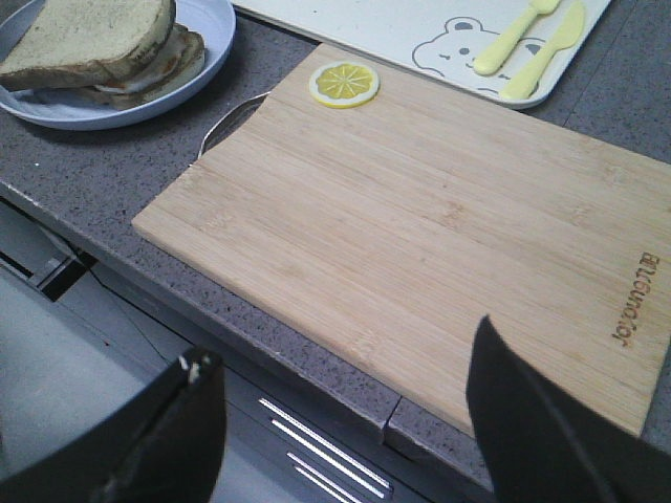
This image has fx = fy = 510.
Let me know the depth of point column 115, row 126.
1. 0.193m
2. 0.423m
2
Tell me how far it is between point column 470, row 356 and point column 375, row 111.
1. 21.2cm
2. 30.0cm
1
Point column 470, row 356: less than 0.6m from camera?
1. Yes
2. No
1
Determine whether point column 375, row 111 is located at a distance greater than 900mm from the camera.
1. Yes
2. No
2
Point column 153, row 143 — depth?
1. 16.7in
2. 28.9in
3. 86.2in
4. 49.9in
1
